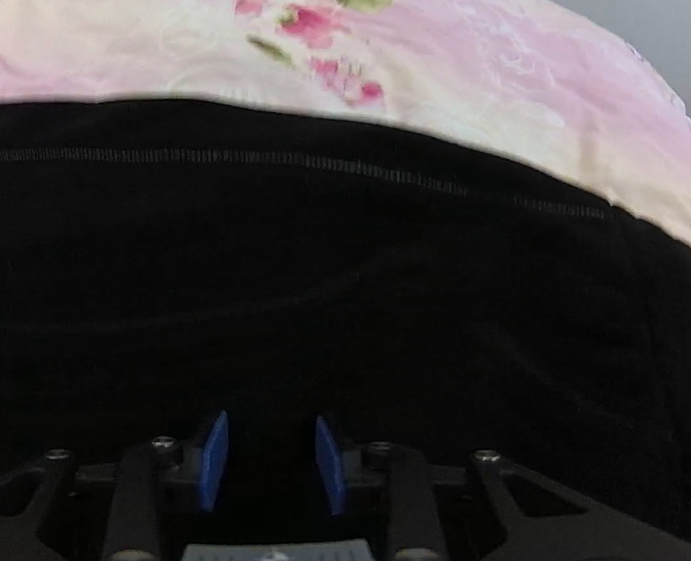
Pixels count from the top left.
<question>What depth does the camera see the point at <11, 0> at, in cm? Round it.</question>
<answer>38 cm</answer>
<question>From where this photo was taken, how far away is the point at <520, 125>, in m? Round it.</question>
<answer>0.33 m</answer>
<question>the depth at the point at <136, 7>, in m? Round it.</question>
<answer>0.37 m</answer>
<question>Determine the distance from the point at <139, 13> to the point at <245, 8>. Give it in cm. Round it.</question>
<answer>10 cm</answer>
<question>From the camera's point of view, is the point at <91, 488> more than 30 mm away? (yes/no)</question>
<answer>Yes</answer>
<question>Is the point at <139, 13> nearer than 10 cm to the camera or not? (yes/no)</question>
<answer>No</answer>
